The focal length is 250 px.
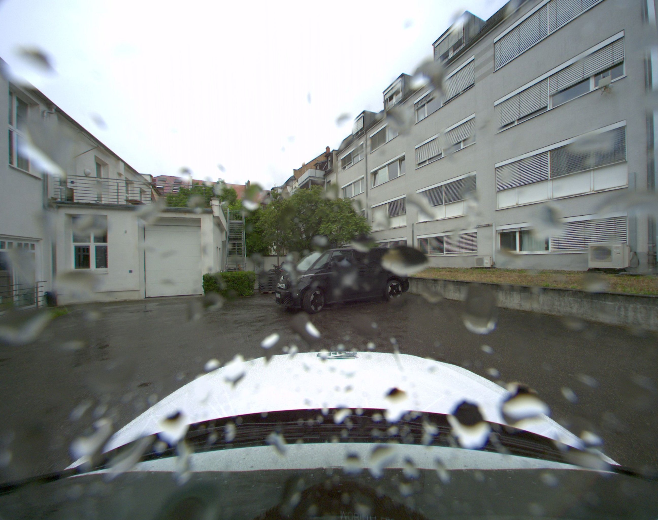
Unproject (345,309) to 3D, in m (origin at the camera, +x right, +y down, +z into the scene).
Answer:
(0.34, 1.49, 7.35)

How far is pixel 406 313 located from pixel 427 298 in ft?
8.65

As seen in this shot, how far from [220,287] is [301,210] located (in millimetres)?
11016

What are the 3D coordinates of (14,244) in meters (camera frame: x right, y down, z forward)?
(-10.73, -0.45, 8.28)

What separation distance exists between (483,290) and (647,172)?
6788 mm

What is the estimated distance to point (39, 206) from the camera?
920 centimetres

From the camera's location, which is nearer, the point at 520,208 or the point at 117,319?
the point at 117,319

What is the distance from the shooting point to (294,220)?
794 inches

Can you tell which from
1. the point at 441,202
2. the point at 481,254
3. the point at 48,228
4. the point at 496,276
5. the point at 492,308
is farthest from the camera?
the point at 441,202

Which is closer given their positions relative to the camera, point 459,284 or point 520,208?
point 459,284

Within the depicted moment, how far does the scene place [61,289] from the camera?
32.1 ft

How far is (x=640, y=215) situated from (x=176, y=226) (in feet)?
59.5

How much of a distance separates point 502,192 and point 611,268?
515 centimetres

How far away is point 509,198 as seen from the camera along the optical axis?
11.8 m

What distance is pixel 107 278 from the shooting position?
33.8 ft

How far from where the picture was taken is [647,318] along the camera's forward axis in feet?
15.3

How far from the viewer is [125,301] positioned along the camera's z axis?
1048 centimetres

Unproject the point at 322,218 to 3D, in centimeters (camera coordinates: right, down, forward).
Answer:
(-89, -314, 1966)

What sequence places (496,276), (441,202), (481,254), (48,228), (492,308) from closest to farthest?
(492,308)
(496,276)
(48,228)
(481,254)
(441,202)

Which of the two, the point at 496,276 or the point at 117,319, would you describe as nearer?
the point at 496,276

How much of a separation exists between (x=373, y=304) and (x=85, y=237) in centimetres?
1399

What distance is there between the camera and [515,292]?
6.64 meters

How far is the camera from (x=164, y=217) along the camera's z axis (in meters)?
11.1
